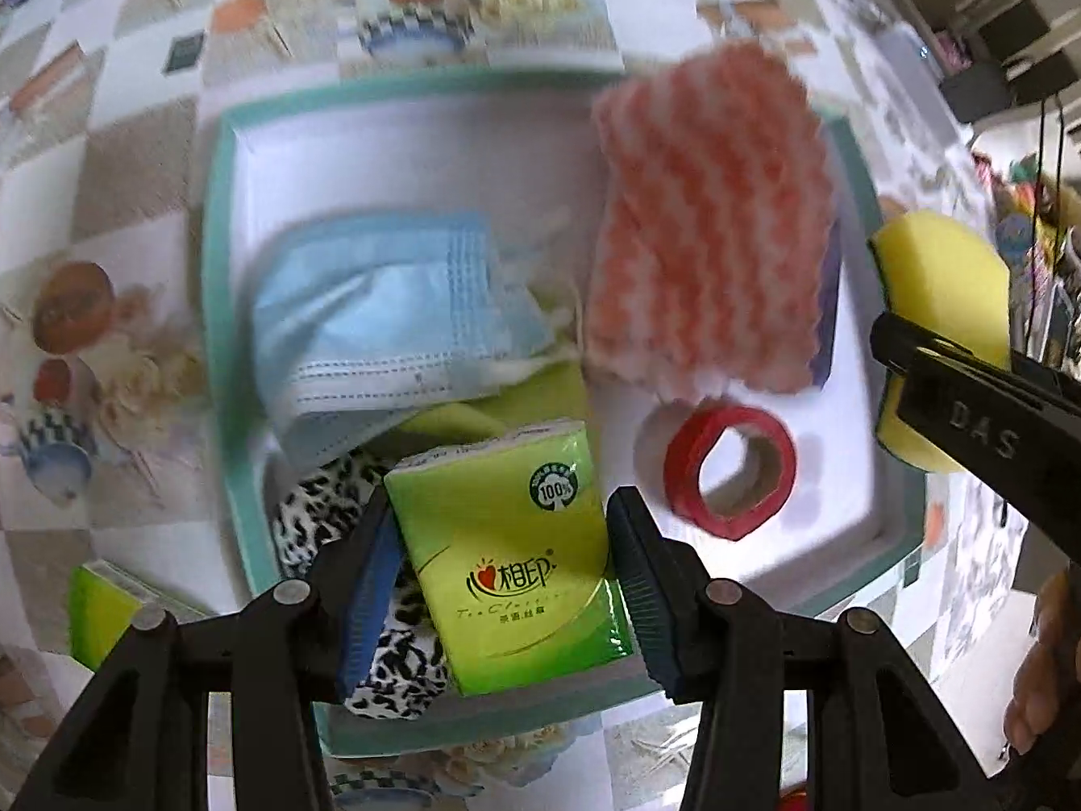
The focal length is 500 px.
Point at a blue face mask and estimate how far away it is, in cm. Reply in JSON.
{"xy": [380, 318], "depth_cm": 13.0}
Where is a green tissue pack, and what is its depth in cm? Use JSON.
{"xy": [501, 521], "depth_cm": 10.3}
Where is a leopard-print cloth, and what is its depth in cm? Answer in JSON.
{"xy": [407, 675], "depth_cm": 12.5}
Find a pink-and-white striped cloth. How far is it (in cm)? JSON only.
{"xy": [721, 205], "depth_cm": 14.7}
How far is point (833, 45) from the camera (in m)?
0.233
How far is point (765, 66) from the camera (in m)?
0.104
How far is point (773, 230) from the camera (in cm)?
12.8
